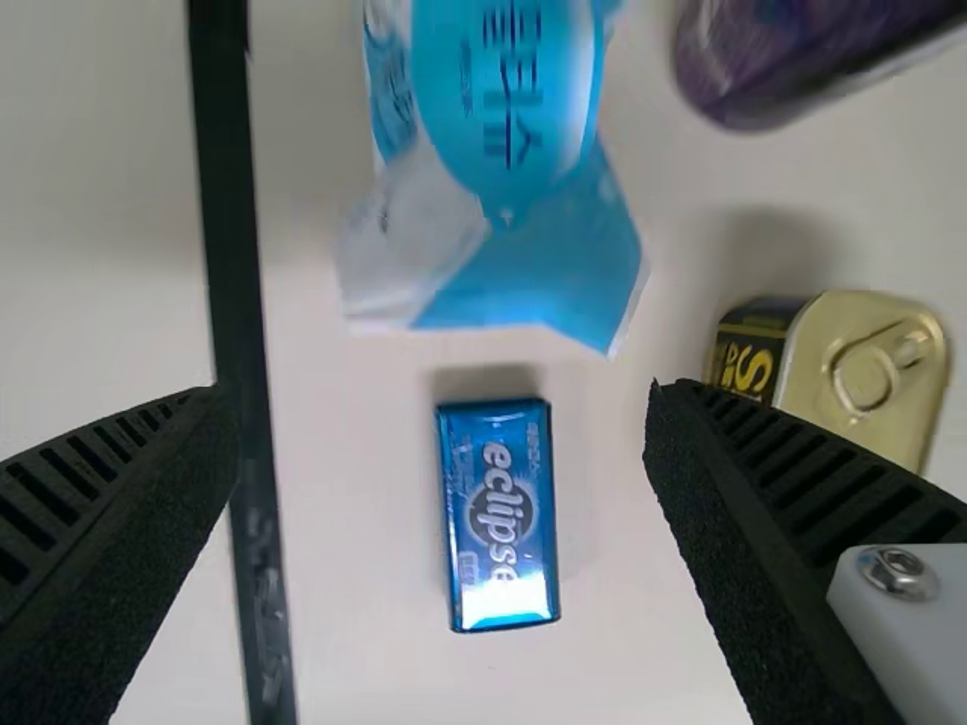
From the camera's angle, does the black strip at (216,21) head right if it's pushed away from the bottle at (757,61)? no
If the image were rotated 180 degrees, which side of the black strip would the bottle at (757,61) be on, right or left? left
